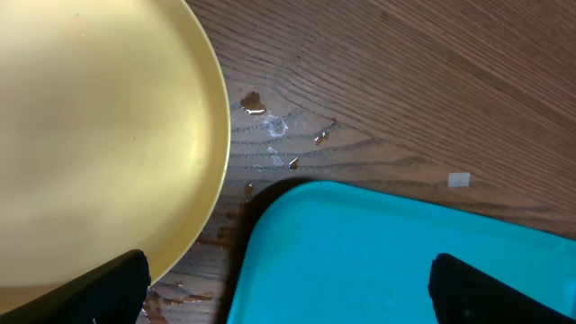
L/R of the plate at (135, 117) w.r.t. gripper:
left
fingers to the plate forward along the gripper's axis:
8 centimetres
